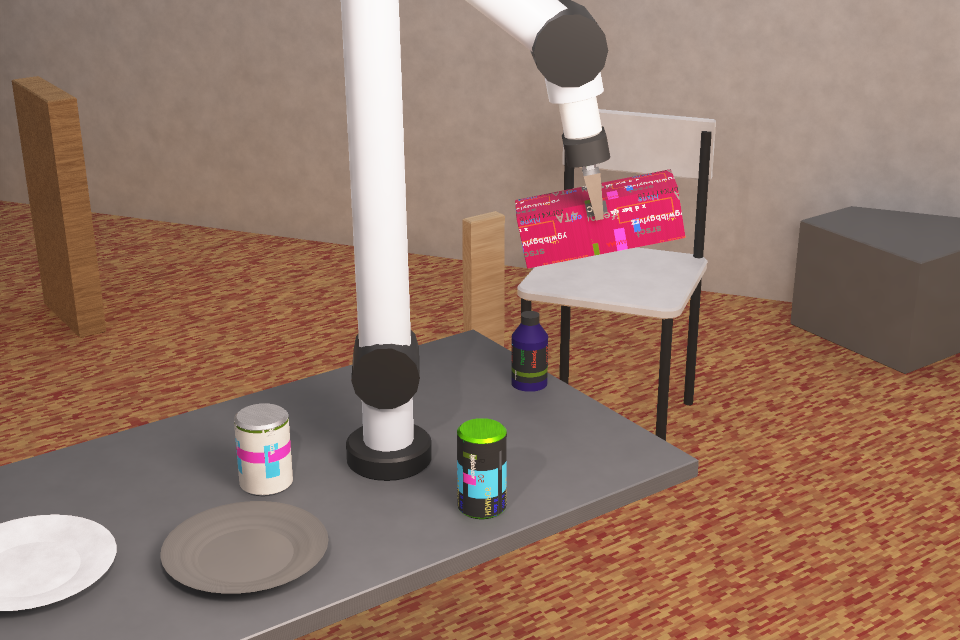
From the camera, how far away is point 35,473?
6.190ft

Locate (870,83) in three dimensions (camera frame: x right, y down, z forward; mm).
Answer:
(1240, -751, 4206)

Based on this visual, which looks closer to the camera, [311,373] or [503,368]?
[503,368]

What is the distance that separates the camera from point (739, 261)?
458.3cm

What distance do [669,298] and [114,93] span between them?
275.8 cm

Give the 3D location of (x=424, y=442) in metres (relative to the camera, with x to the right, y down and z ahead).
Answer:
(-0.079, 0.175, 1.894)

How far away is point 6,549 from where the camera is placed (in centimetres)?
170.2

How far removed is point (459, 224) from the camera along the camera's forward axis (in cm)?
490.4

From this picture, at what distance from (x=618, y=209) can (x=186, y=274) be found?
333.1 cm

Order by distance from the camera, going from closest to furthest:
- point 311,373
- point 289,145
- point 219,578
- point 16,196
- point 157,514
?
point 219,578 → point 157,514 → point 311,373 → point 289,145 → point 16,196

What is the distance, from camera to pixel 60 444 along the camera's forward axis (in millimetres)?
3667

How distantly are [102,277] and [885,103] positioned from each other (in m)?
2.778

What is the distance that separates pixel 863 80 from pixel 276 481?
2.987 m

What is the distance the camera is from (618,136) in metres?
3.643

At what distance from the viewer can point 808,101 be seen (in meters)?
4.294

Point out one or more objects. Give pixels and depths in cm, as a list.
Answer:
- can (263,449): 179.4 cm
- plate (244,547): 170.5 cm

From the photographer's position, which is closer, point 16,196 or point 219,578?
point 219,578

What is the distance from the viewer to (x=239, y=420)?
1798 millimetres
